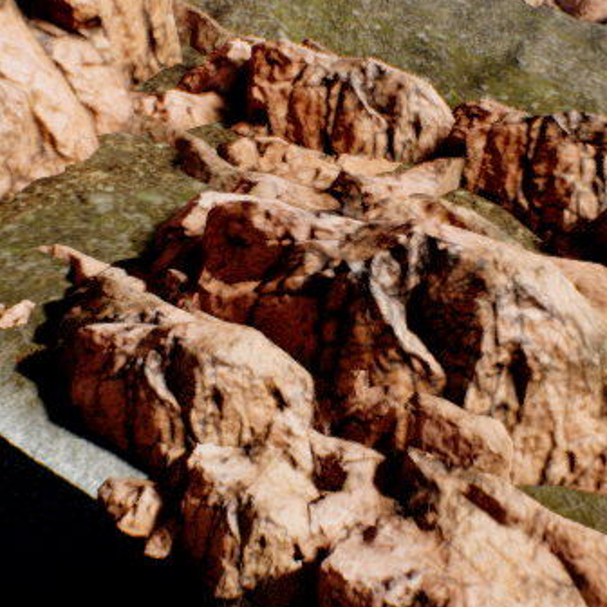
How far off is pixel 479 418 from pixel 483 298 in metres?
4.26

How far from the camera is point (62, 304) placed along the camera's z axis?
84.4 feet

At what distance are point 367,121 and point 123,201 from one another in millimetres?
19686

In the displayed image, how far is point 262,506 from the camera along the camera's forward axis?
17.7 m

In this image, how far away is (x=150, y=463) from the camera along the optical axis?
20.4 metres

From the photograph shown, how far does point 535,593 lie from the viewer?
52.6 ft

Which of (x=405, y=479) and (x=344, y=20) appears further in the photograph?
(x=344, y=20)

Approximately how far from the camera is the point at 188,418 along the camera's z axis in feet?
65.9

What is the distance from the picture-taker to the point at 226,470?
1902cm

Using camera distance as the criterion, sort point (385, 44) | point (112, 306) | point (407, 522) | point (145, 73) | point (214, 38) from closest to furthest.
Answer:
point (407, 522) < point (112, 306) < point (145, 73) < point (214, 38) < point (385, 44)

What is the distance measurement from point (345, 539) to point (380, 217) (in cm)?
1831

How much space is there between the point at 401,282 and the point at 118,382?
10803 mm

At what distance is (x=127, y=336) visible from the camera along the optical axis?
21676mm

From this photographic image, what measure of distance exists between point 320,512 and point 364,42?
204ft

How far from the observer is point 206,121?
149 feet

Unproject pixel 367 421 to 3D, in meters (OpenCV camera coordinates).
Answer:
(2.32, 4.05, 20.66)

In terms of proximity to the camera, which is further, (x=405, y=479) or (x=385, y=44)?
(x=385, y=44)

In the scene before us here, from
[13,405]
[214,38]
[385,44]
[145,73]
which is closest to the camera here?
[13,405]

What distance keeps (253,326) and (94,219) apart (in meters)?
13.9

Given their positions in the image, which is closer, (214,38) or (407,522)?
(407,522)

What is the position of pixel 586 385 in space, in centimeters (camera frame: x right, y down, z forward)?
(1077, 305, 2159)

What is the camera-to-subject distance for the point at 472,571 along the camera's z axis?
54.0 feet

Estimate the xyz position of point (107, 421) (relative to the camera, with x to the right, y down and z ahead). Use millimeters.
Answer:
(-6709, 3973, 21150)
